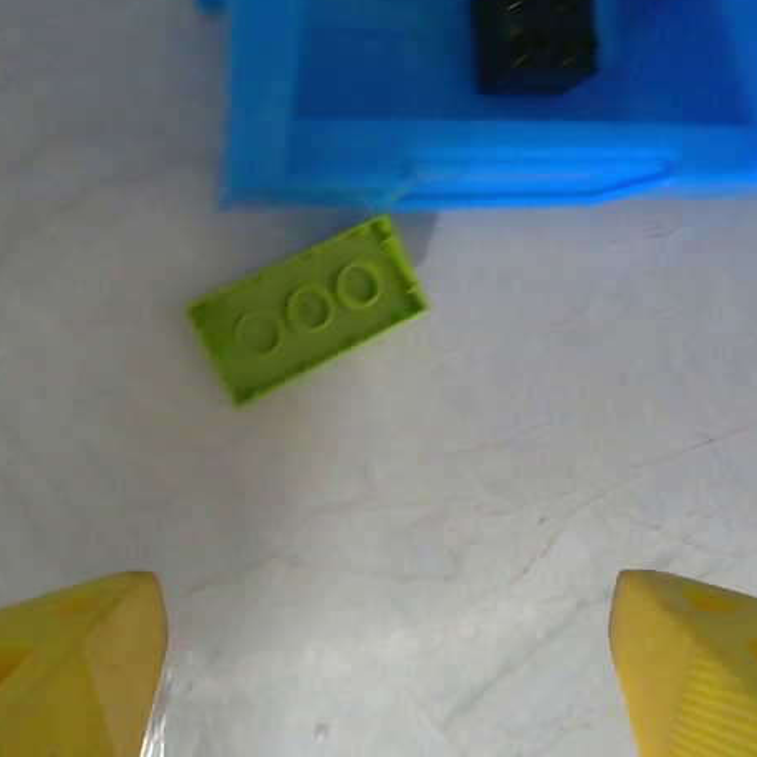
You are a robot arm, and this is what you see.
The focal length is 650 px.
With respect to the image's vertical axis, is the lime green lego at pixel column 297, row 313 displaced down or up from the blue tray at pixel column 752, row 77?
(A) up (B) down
(B) down
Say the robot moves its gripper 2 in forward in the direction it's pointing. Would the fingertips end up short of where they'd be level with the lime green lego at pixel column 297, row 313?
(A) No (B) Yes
(B) Yes
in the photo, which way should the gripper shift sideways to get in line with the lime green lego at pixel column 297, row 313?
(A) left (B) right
(A) left
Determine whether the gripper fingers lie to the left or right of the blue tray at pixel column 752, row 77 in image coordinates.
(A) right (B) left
(B) left
